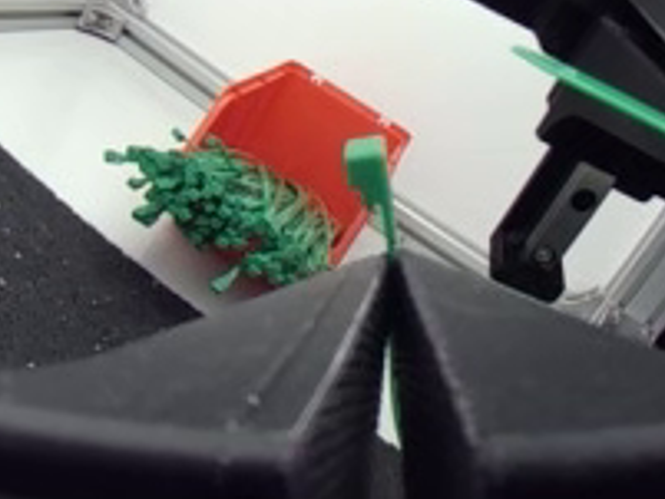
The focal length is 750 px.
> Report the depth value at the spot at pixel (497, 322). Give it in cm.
Approximately 7.5cm.
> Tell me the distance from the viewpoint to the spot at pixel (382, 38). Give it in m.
0.808m from the camera.
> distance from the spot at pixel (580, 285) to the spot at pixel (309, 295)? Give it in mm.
My estimate is 789mm.
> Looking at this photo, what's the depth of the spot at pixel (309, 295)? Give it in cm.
About 8.8cm.
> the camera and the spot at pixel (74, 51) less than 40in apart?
Yes
